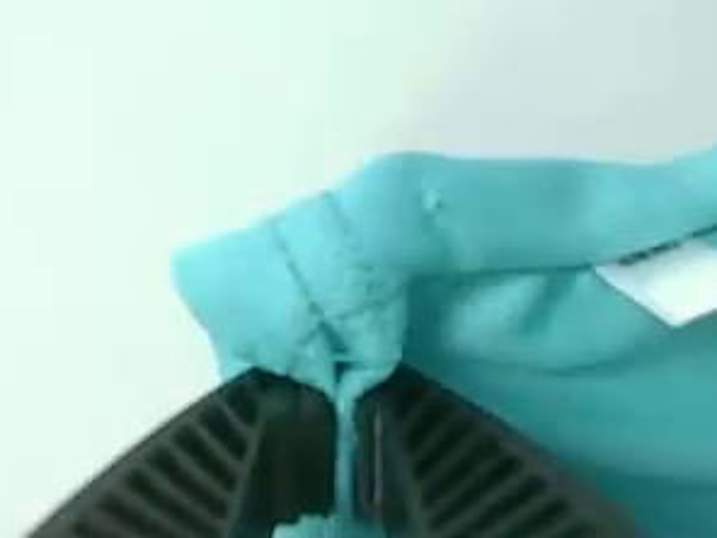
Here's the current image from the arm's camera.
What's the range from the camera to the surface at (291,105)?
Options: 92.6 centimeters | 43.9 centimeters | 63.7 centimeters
43.9 centimeters
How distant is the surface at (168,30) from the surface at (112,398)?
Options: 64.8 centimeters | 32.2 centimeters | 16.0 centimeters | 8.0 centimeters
16.0 centimeters
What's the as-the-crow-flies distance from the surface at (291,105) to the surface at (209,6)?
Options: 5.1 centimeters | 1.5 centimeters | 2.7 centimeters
5.1 centimeters
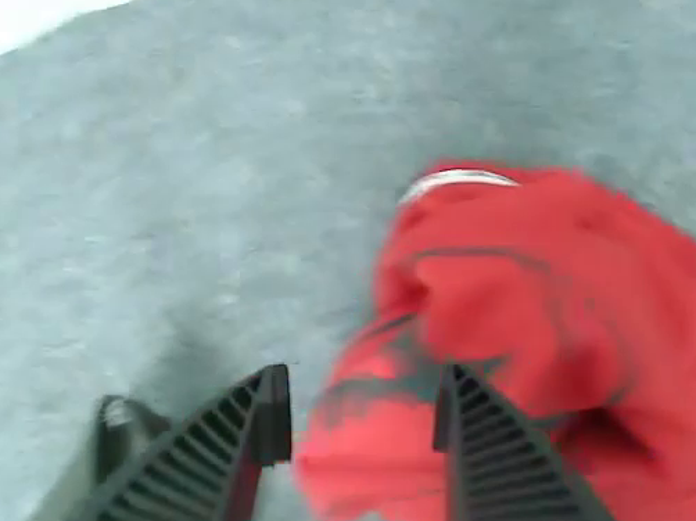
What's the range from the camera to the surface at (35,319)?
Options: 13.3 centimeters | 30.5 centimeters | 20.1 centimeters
30.5 centimeters
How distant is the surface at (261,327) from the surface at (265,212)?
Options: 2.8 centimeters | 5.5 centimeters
5.5 centimeters
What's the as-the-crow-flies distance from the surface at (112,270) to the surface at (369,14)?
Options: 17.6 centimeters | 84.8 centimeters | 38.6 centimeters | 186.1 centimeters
17.6 centimeters
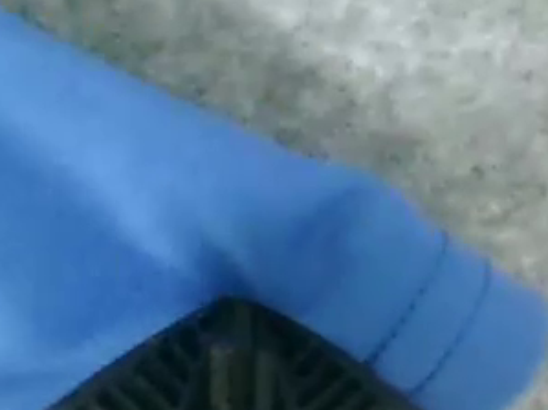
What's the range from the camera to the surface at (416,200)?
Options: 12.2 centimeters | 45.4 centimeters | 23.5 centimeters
12.2 centimeters
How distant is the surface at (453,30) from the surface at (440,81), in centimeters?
0.7 centimeters
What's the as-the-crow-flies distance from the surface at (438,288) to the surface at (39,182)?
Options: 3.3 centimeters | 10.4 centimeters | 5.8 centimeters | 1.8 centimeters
5.8 centimeters
